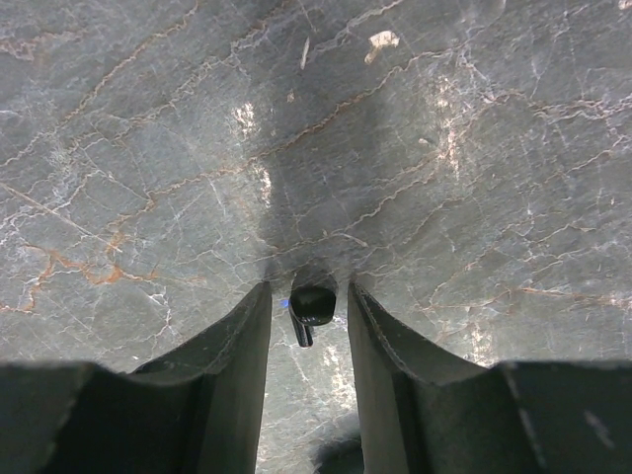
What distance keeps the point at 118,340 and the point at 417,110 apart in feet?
0.521

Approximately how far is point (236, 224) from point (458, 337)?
0.329ft

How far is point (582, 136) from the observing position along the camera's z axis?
11.9cm

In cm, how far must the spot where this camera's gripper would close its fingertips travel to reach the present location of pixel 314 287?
0.3

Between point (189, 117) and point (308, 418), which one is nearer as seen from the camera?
point (189, 117)

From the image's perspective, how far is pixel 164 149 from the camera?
0.132 metres

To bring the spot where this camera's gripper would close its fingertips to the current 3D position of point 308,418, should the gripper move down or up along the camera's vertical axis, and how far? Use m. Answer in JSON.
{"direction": "down", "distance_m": 0.067}

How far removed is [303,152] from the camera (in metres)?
0.129

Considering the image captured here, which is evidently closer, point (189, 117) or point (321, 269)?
point (189, 117)

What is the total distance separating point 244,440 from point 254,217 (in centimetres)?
7.6

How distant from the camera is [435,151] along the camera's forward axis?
4.92 inches

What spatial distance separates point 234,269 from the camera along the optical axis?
152mm

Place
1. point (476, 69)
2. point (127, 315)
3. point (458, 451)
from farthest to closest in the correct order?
point (127, 315)
point (476, 69)
point (458, 451)

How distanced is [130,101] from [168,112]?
0.042 feet

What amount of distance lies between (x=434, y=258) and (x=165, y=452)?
4.47 inches

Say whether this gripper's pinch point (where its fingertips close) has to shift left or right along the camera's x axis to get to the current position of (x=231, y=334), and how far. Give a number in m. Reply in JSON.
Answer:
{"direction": "left", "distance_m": 0.018}

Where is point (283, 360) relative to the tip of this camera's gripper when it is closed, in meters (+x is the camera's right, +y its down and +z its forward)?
(-0.012, 0.034, 0.023)

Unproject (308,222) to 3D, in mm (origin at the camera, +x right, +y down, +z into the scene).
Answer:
(-2, -5, 140)

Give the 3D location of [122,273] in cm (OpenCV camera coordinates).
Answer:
(-7.8, 1.4, 15.7)

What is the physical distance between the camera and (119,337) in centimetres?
17.4

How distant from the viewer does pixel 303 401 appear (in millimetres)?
182

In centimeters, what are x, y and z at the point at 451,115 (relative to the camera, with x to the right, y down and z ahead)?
(4.3, -3.8, 11.9)

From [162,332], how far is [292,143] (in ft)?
0.339

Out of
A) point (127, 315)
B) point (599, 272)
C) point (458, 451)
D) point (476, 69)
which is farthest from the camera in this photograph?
point (127, 315)

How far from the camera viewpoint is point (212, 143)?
130 millimetres

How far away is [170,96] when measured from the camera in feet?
0.407

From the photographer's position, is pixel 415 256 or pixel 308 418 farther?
pixel 308 418
